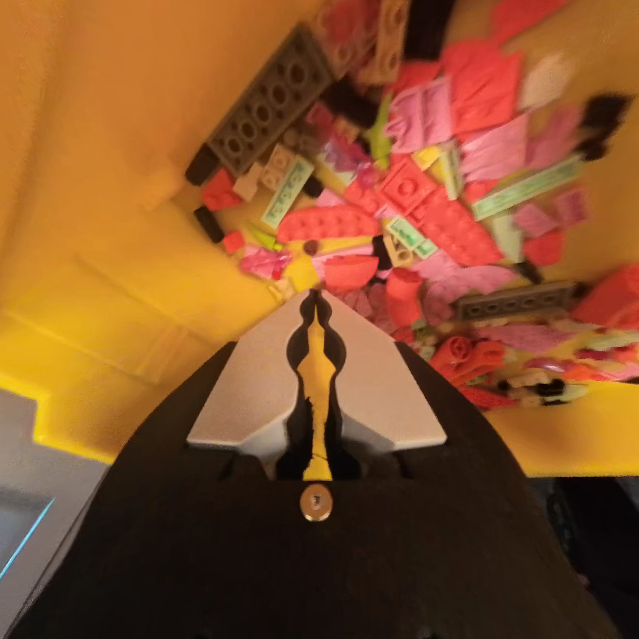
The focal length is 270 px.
The point at [205, 195] has a depth from the camera of 118mm.
As the crow flies, the point at [31, 444] to the point at [205, 195] is 2507mm.
In this image, the depth of the point at [155, 137] is roughly 82mm.
The range from the camera to the point at [31, 444] is 1689mm.
The distance between the lens and the point at [208, 143] is 102mm.
Seen from the camera, the point at [569, 481] lies at a depth of 459mm.
The camera is separated from the point at [359, 400] by 75mm.
The point at [369, 451] is at a depth of 69mm.
